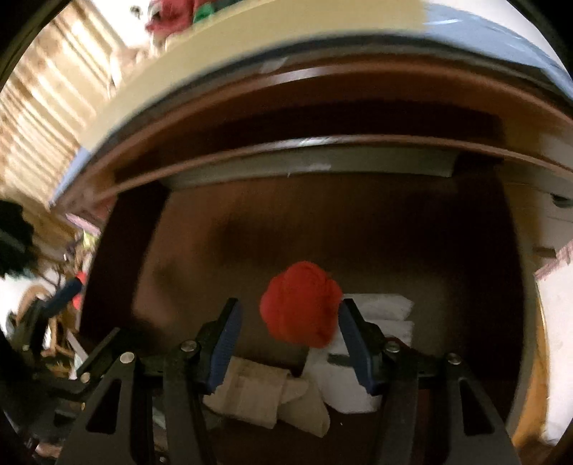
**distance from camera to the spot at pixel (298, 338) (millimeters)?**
About 149 mm.

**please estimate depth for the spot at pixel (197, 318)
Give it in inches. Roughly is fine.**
About 9 in.

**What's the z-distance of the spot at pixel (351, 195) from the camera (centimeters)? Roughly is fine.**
About 22 cm.

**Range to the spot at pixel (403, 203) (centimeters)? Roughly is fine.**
About 19 cm.

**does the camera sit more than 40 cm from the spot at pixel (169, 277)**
No.

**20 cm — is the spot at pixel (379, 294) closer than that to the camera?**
Yes.

